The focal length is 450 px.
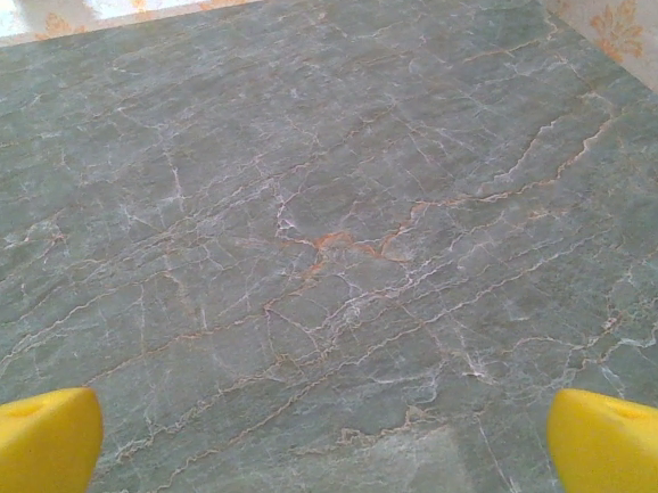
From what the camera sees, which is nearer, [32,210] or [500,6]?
[32,210]

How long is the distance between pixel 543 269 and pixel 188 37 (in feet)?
0.97

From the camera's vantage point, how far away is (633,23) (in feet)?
1.07

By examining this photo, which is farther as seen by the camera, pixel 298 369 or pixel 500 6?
pixel 500 6

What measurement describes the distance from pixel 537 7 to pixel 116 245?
0.33 metres

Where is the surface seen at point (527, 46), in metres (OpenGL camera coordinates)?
(0.132, 0.133, -0.294)

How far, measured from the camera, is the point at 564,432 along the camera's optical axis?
0.292 ft

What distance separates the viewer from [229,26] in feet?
1.10

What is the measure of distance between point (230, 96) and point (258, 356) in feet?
0.58

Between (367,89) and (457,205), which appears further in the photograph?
(367,89)

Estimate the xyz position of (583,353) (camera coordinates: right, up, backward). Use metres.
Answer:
(0.092, -0.039, -0.162)

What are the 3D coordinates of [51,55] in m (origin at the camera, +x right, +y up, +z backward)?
(-0.208, 0.143, -0.326)

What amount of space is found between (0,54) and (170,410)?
13.05 inches

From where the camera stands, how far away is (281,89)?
0.28 m

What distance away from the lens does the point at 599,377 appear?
156 millimetres

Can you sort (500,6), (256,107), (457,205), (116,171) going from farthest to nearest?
(500,6), (256,107), (116,171), (457,205)

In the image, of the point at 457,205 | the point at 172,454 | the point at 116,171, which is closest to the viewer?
the point at 172,454

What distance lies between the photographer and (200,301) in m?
0.18

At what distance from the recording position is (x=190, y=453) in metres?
0.15

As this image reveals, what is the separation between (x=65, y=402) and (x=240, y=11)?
346 millimetres

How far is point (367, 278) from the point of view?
0.19m

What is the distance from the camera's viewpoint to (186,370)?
6.54 inches

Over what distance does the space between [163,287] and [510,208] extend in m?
0.16
